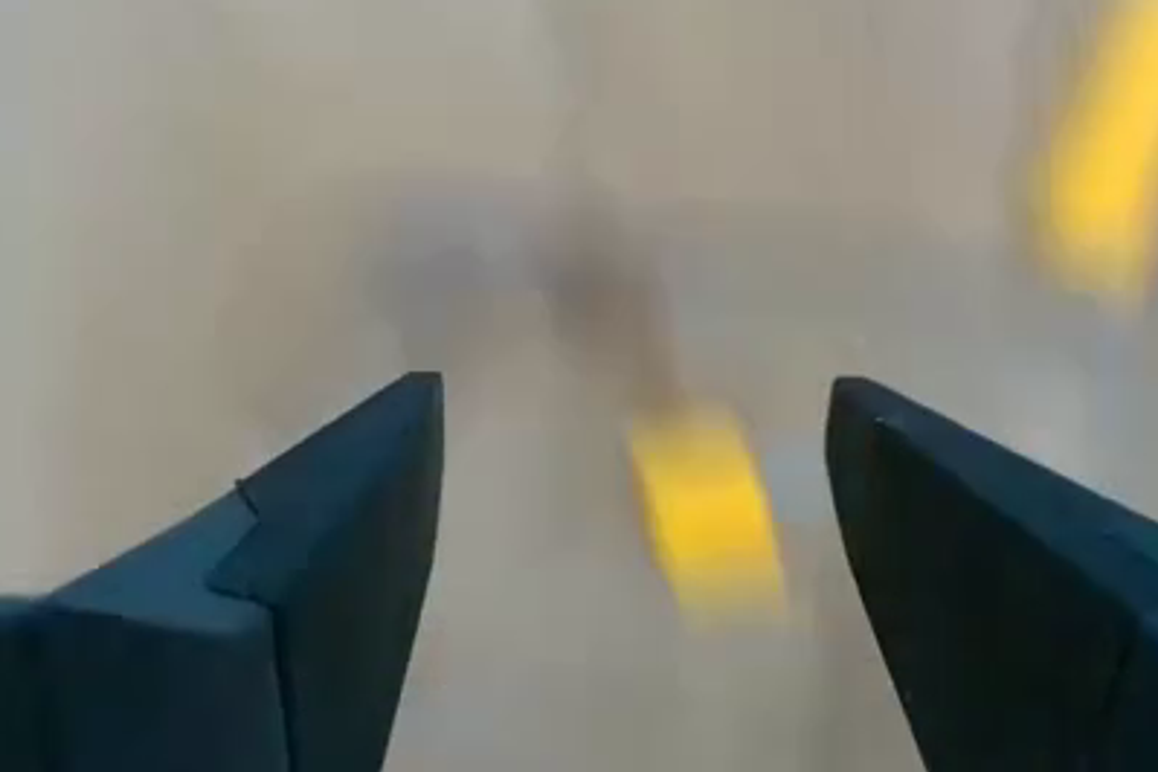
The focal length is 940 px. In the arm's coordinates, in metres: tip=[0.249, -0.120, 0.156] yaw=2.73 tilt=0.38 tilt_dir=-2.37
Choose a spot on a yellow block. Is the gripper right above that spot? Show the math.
Yellow block: at (1136, 126)
Going straight down, the gripper lands at: (501, 330)
Gap right in the picture ≈ 0.198 m
Gap up in the picture ≈ 0.062 m
Picture right, in the arm's axes = (cos(yaw), sin(yaw)) = (cos(2.73), sin(2.73)) = (-0.916, 0.400)
Picture up, in the arm's axes = (-sin(yaw), cos(yaw)) = (-0.400, -0.916)
Move = gap right × picture right + gap up × picture up = 0.198 × (-0.916, 0.400) + 0.062 × (-0.400, -0.916) = (-0.206, 0.022) m
Goal = tip + move = (0.249, -0.120) + (-0.206, 0.022) = (0.043, -0.098) m
Distance to move = √((-0.206)² + 0.022²) = 0.207 m
Lined up (within 0.02 m)? 0.207 ≥ 0.02, so no
